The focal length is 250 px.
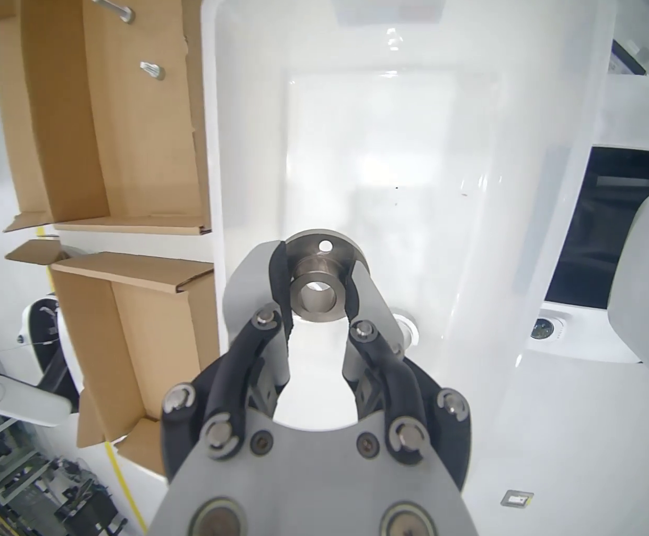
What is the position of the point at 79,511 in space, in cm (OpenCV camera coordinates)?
(-242.4, 242.2, 202.3)

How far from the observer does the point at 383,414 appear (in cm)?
6.6

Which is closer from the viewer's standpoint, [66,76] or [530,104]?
[530,104]

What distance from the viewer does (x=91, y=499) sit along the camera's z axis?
2.141 metres

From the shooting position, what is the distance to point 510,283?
214 millimetres

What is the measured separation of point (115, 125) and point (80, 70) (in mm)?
76

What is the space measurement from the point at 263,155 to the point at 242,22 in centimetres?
11.5

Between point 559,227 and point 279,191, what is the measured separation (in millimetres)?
239

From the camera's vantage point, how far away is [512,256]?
0.208 metres

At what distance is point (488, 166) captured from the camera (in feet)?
0.637

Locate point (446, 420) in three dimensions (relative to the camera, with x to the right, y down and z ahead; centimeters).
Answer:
(3.3, 4.2, 6.8)

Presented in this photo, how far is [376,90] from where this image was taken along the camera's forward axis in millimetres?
199

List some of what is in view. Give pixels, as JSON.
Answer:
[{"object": "clear tray", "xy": [363, 146]}]

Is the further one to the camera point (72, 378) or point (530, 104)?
point (72, 378)

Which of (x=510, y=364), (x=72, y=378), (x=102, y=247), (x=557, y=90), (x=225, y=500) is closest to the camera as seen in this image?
(x=225, y=500)

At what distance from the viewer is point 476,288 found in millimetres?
223

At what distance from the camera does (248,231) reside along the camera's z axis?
10.36 inches

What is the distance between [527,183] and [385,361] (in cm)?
20.1
